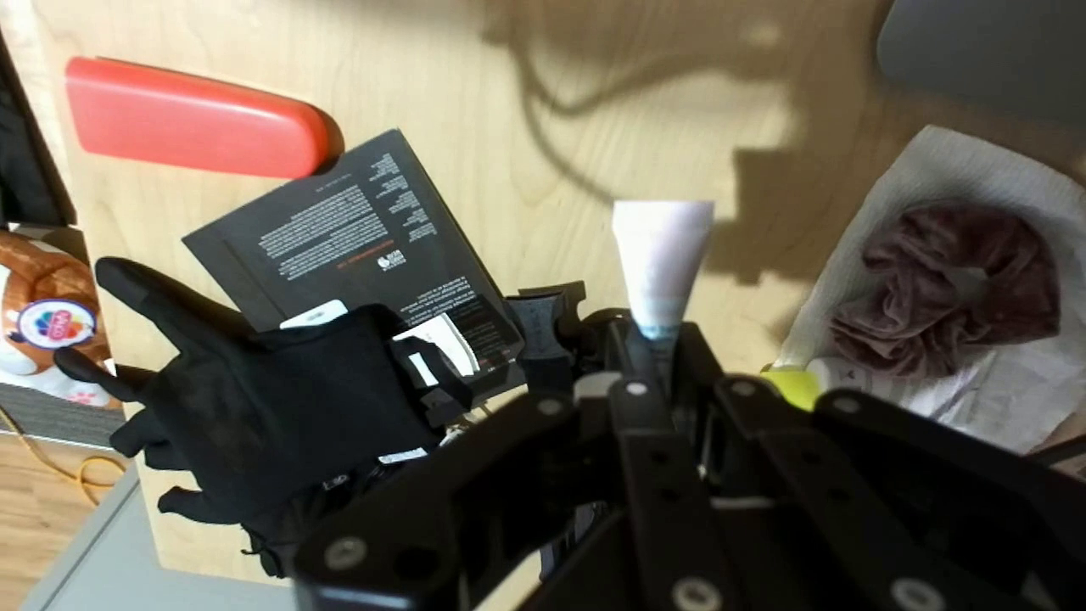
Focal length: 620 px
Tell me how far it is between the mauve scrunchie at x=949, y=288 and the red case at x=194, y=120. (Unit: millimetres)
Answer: 354 mm.
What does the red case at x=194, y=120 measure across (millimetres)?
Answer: 41 mm.
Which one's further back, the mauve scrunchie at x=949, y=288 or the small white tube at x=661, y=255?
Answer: The mauve scrunchie.
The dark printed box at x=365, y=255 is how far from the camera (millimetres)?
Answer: 319 mm.
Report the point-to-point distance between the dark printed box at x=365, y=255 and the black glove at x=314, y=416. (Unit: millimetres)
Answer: 93 mm.
